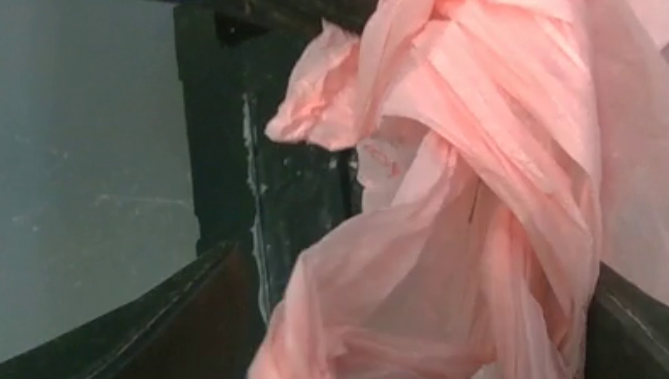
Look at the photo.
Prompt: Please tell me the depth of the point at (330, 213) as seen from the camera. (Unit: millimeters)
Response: approx. 443 mm

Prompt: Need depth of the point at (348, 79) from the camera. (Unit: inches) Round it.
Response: approx. 6 in

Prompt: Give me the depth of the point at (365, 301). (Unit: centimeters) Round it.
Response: approx. 11 cm

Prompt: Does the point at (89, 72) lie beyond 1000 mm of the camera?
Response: no

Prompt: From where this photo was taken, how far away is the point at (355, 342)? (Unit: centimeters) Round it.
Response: approx. 11 cm

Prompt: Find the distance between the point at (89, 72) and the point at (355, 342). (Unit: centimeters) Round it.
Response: approx. 57 cm

